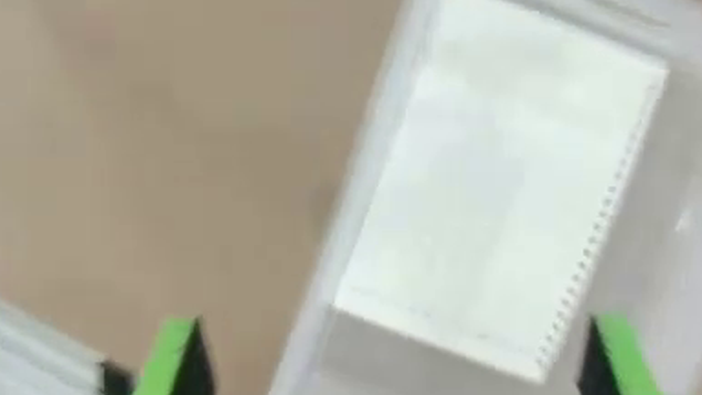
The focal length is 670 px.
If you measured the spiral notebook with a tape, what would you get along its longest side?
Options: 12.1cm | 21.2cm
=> 21.2cm
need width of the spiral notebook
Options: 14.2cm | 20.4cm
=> 14.2cm
